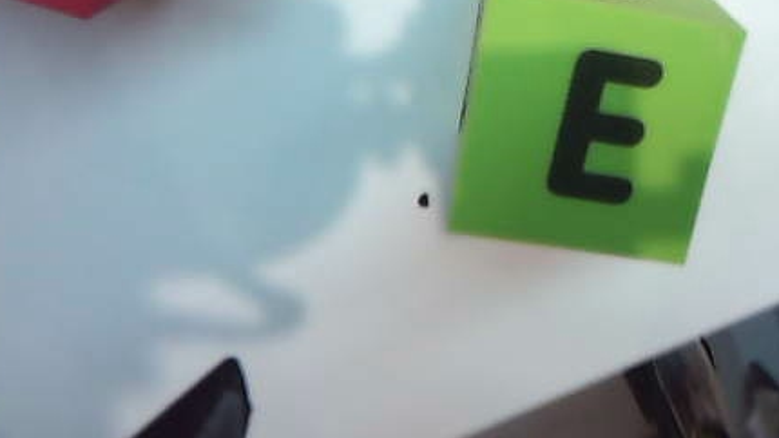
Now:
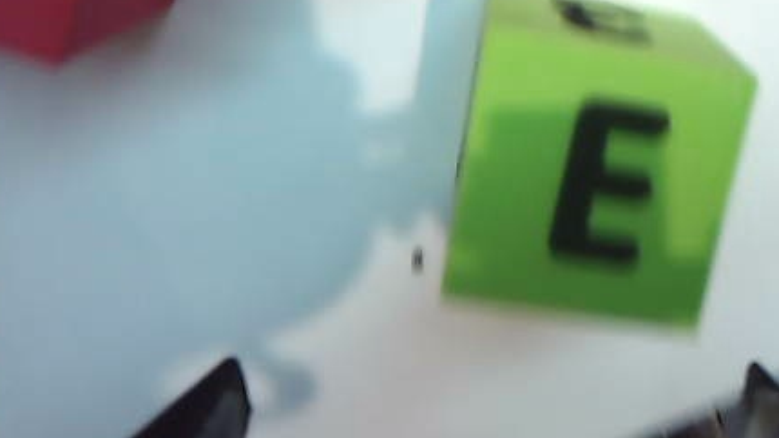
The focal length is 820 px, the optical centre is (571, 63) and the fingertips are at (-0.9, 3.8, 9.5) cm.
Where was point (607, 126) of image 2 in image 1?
[603, 76]
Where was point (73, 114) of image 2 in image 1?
[96, 66]
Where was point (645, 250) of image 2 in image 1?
[639, 188]
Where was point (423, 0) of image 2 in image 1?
out of view
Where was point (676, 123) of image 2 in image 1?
[668, 73]
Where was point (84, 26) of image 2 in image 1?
out of view
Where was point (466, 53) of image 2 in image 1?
[468, 9]
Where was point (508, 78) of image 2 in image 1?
[508, 34]
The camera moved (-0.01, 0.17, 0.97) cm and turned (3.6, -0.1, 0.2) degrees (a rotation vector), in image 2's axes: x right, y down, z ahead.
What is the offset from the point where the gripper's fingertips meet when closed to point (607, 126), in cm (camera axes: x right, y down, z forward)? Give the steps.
Match in image 1: (603, 76)
Lens distortion: small
Without the rotation = (603, 76) rotated by (-3.6, 0.1, -0.2) degrees = (605, 128)
Shift in x = 605 − 607 = -2 px, too small to triangulate
Depth by eye ≈ 14.4 cm
Right of the camera = (x − centre x) × depth / focal length = (607 − 571) × 14.4 / 820 = 0.6 cm
Down from the camera = (y − centre y) × depth / focal length = (126 − 63) × 14.4 / 820 = 1.1 cm
From the fingertips = (right, down, depth) − fingertips = (0.6, 1.1, 14.4) − (-0.9, 3.8, 9.5) = (1.5, -2.7, 4.9) cm
Would closing now pinch that exact spot? no
